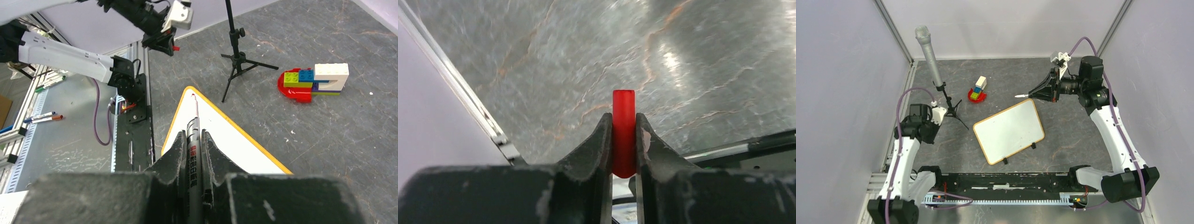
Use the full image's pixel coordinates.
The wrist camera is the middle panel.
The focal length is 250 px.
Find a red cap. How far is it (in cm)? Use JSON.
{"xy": [623, 112], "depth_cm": 11.8}
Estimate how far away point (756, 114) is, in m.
0.249
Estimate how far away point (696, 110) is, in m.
0.259
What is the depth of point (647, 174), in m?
0.065
